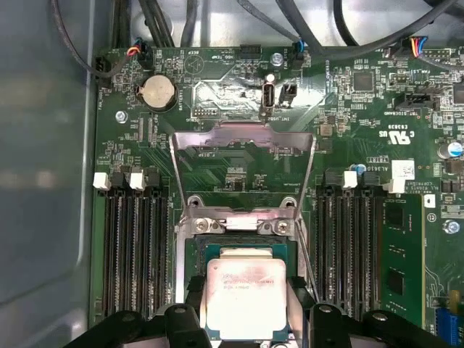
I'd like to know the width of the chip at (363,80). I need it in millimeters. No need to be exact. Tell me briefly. Looks like 12 mm.
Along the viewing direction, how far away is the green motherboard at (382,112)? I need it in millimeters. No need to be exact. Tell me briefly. Estimated at 169 mm.
